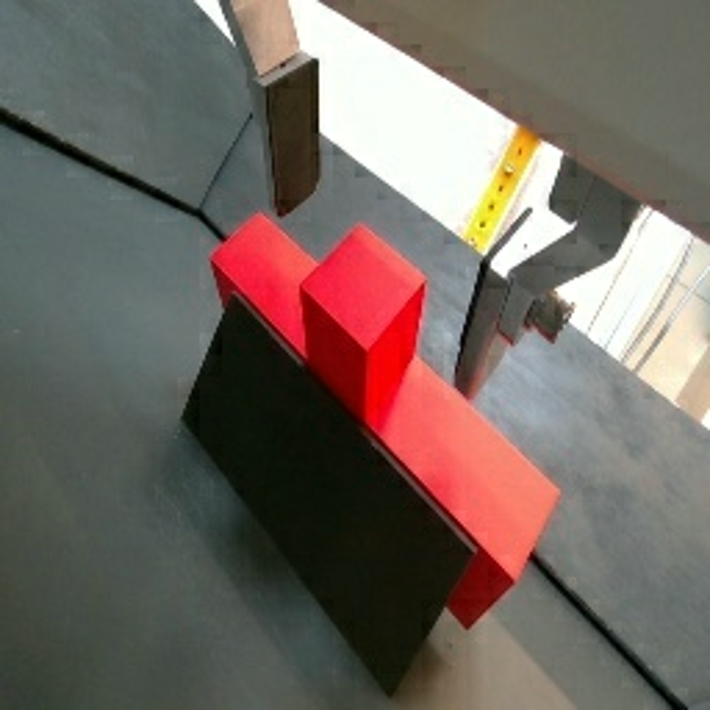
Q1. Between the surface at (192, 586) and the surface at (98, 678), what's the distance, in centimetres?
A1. ~3.5 centimetres

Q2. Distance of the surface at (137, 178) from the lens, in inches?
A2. Approximately 16.7 inches.

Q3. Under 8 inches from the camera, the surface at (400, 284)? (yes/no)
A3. yes

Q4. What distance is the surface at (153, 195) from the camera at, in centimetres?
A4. 45.1 centimetres.

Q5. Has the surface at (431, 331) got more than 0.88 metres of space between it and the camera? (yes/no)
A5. no

